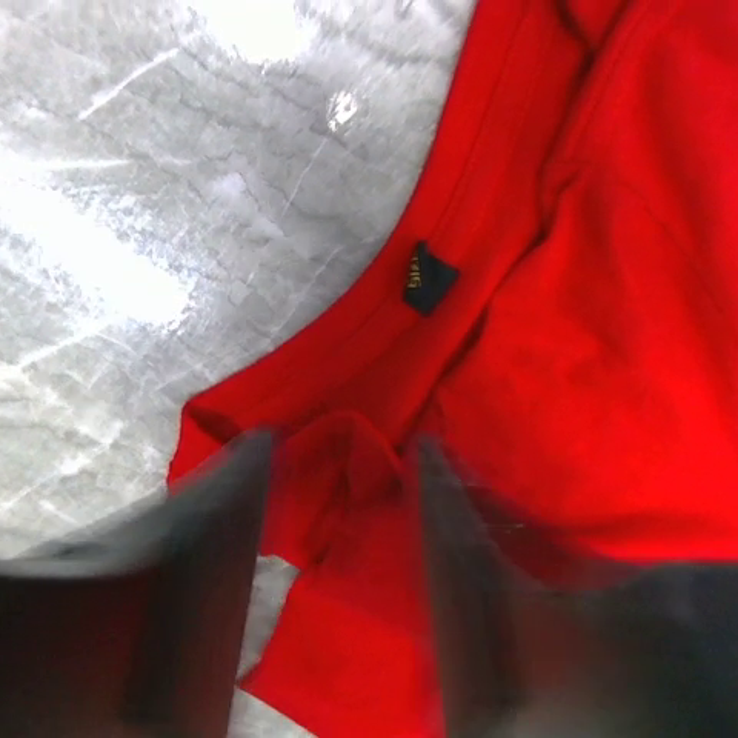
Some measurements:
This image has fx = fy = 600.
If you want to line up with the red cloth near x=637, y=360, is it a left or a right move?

right

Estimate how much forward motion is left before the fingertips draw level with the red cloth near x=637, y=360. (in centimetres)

4.5

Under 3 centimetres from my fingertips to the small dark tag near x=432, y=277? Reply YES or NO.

NO

